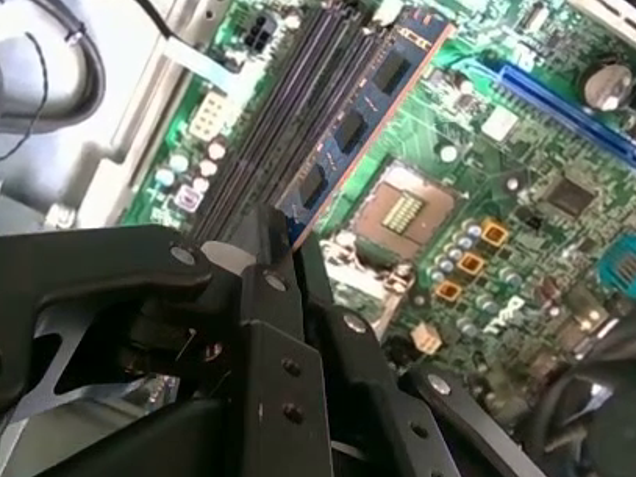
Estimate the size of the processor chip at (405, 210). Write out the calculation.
Physical size ≈ 3.9 cm
Opposite edges: (383, 247), (425, 179)
Size in the image = √((425 − 383)² + (247 − 179)²) = 80 px
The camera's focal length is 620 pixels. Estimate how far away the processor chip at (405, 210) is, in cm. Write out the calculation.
Distance from the camera = focal length × physical size ÷ size in the image = 620 × 3.9 ÷ 80 = 30.2 cm
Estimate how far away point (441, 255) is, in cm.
31.1
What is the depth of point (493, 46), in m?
0.264
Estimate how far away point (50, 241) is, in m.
0.094
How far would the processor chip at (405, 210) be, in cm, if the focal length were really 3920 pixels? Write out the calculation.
Distance from the camera = focal length × physical size ÷ size in the image = 3920 × 3.9 ÷ 80 = 191.1 cm
